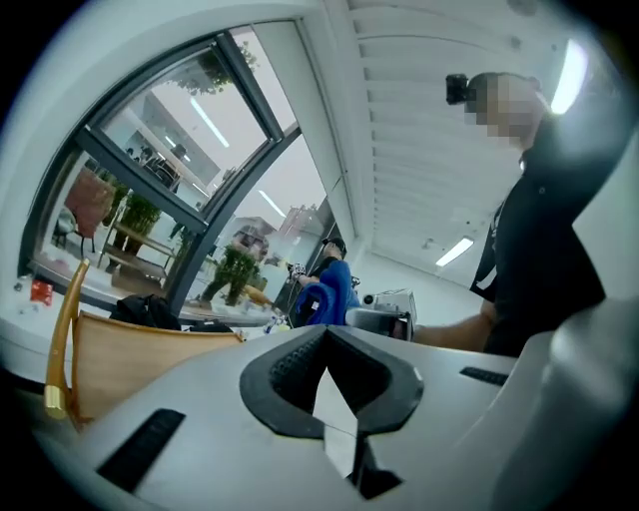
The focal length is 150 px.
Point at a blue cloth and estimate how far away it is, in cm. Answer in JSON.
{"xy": [333, 293], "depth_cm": 15.6}
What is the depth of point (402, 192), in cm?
205.6
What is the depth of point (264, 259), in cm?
143.3
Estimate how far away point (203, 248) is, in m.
0.749
